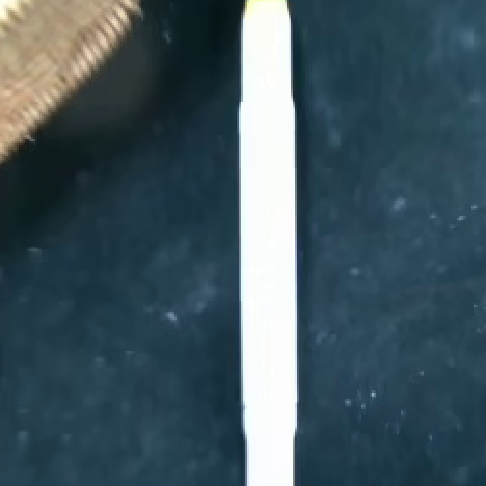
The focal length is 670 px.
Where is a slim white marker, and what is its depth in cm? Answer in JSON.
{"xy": [271, 362], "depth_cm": 19.6}
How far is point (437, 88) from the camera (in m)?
0.201
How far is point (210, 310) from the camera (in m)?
0.206
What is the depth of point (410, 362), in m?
0.208
